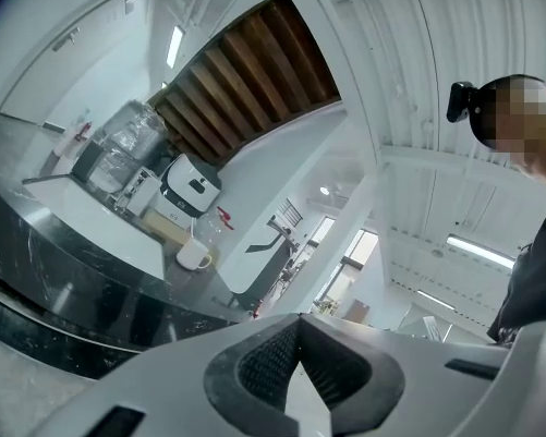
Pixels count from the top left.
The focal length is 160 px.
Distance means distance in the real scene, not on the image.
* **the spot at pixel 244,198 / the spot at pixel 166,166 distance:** 1.38 m.
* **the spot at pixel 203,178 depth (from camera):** 1.54 m.
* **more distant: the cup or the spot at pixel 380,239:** The spot at pixel 380,239.
